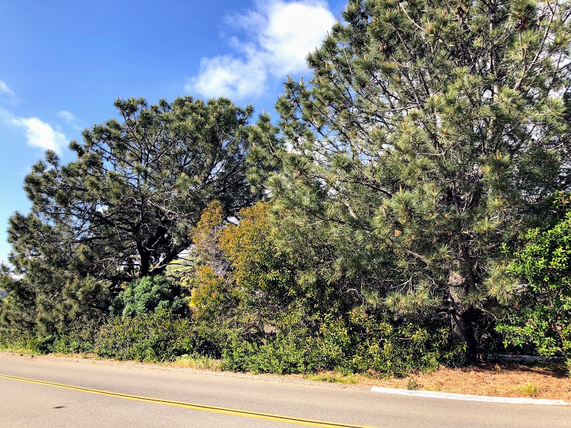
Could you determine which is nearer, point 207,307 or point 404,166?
point 404,166

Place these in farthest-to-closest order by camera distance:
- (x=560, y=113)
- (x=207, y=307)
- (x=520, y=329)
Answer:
1. (x=207, y=307)
2. (x=520, y=329)
3. (x=560, y=113)

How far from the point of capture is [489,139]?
708 cm

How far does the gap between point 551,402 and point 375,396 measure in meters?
2.98

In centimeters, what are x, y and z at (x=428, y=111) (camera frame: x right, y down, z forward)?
(292, -210, 705)

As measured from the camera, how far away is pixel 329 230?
8.60 m

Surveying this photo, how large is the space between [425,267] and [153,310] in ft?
35.6

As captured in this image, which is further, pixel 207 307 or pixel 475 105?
pixel 207 307

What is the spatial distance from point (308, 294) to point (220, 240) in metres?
3.59

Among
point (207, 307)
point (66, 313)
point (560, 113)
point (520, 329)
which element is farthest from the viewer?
point (66, 313)

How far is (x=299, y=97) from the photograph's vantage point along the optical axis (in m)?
9.88

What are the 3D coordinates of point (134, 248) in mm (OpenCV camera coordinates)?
(-8118, 1884, 18656)

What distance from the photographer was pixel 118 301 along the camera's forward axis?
15.1 meters

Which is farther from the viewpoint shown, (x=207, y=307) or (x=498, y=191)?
(x=207, y=307)

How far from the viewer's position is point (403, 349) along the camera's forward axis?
8.68 meters

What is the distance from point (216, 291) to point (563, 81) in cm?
1024

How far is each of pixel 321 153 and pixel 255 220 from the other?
10.8 ft

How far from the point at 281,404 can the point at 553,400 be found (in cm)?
480

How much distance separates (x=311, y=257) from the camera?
9875mm

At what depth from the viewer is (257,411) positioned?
6.01 metres

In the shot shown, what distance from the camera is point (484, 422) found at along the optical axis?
17.2 feet

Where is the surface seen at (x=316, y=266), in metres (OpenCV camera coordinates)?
(0.88, 1.49, 9.80)

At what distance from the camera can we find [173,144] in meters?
17.1
